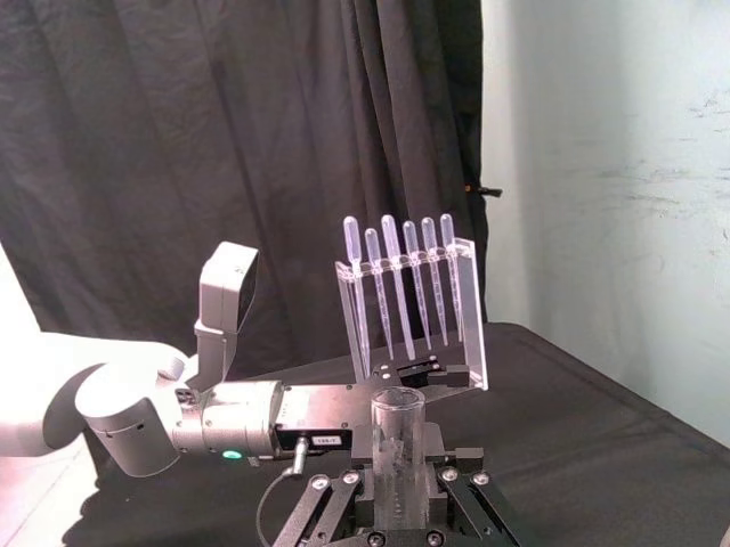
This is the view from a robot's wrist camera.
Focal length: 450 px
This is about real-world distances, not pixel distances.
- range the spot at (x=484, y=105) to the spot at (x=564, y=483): 1.127 meters
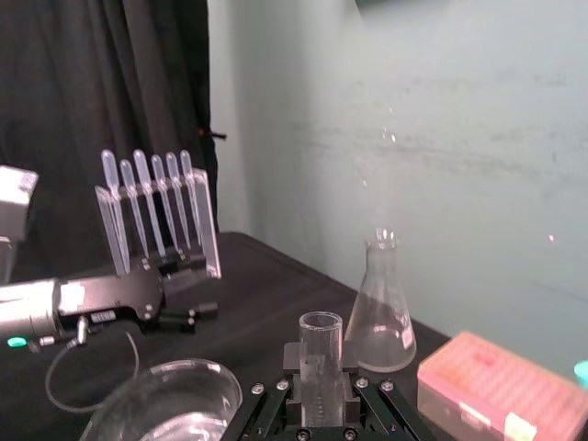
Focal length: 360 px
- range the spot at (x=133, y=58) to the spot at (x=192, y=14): 0.281 meters
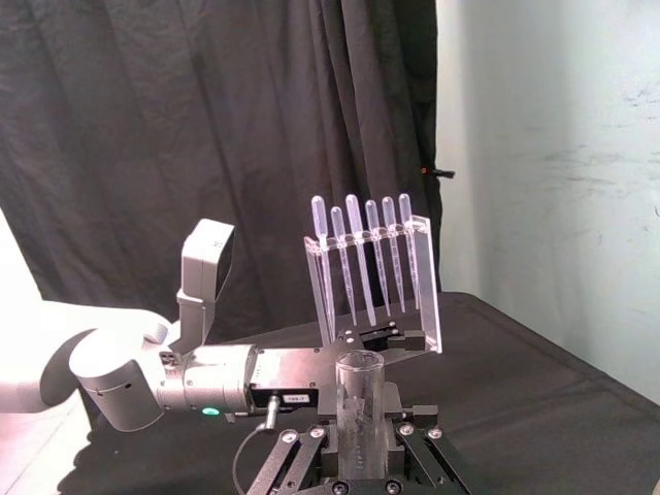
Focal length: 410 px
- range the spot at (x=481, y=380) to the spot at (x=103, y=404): 0.409 meters
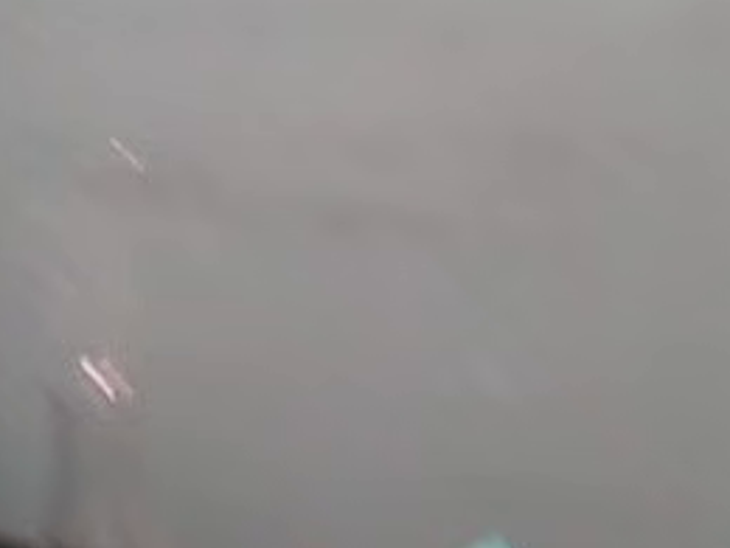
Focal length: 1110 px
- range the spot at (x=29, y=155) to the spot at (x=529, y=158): 0.445 meters
